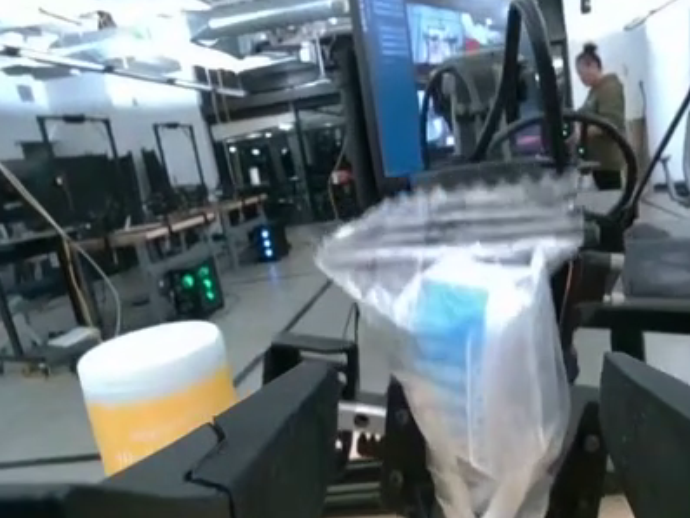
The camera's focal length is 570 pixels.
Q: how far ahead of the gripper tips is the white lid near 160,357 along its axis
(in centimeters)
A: 26.8 cm.
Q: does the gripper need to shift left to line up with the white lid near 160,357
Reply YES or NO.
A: YES.
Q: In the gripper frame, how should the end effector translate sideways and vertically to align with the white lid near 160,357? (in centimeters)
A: 19.7 cm to the left / 14.3 cm down.
